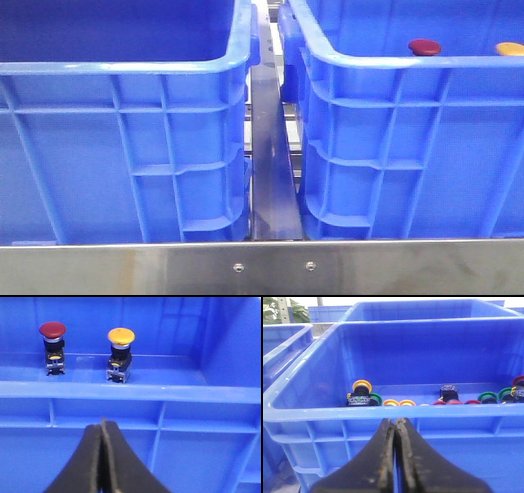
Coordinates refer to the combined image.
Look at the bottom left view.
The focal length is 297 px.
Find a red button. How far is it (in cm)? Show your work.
Location: (52, 329)
Edge pixels: (39, 330), (66, 330)
Apparent span = 66 - 39 = 27 px
True span: about 3.9 cm
Distance = focal length * true span / apparent span = 297 * 3.9 / 27 = 42.9 cm
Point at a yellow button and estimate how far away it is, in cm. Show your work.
Location: (120, 336)
Edge pixels: (107, 337), (135, 337)
Apparent span = 135 - 107 = 28 px
True span: about 3.8 cm
Distance = focal length * true span / apparent span = 297 * 3.8 / 28 = 40.3 cm
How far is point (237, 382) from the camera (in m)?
0.37
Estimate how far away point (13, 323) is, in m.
0.49
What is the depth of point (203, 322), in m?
0.47
